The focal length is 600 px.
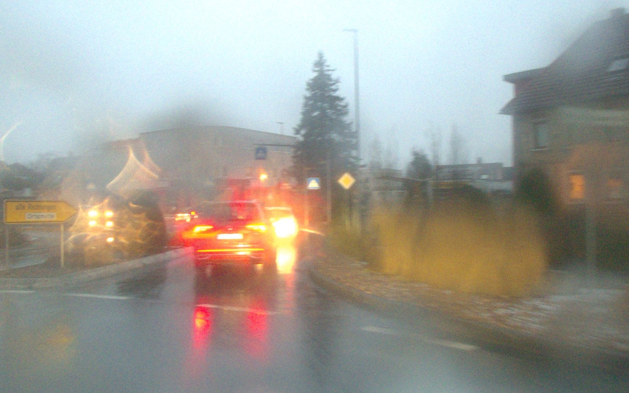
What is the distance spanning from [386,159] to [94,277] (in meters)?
17.3

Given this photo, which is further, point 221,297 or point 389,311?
point 221,297

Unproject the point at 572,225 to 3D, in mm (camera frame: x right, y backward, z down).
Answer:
(4767, -11128, 511)

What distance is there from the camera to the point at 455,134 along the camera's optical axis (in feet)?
73.7

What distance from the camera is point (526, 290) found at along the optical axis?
903cm

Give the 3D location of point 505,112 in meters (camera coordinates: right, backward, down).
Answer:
(11.74, -37.03, -4.90)

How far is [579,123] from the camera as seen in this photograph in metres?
9.31

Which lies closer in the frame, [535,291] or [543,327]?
[543,327]

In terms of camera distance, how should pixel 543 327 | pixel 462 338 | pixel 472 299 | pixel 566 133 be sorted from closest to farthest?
pixel 543 327
pixel 462 338
pixel 472 299
pixel 566 133

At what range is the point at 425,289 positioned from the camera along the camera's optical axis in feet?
32.9

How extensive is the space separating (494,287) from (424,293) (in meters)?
1.07

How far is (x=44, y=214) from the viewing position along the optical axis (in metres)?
13.4

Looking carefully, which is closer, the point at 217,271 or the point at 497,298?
the point at 497,298

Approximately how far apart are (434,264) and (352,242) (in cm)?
739

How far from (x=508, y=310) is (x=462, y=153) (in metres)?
15.1

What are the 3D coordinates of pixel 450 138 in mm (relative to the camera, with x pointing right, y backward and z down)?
(5058, -22377, -2043)

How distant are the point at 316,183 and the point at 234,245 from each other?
3009cm

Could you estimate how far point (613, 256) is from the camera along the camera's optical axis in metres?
11.2

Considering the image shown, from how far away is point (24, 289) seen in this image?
1149cm

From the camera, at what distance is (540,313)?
24.8 ft

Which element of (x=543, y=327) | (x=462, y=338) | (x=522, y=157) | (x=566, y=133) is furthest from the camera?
(x=522, y=157)

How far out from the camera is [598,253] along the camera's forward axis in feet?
35.3

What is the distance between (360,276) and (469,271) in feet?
8.62
